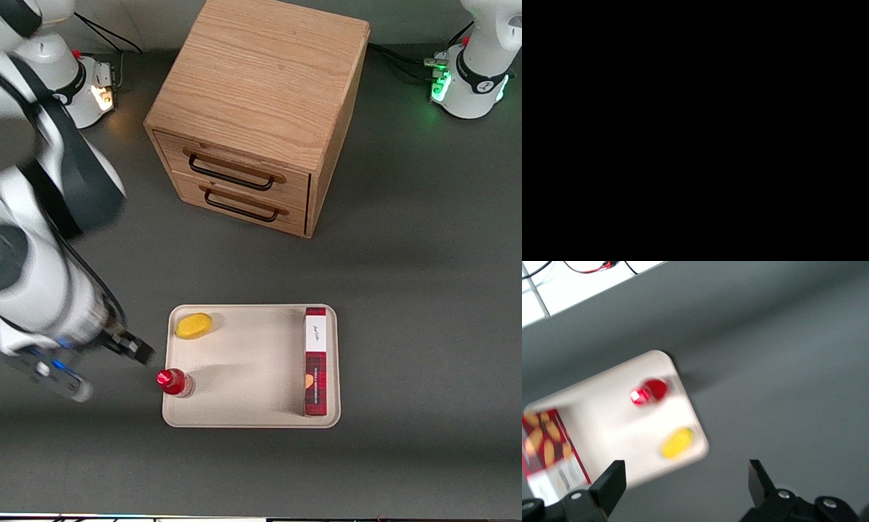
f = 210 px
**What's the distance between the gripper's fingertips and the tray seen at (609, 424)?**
386 mm

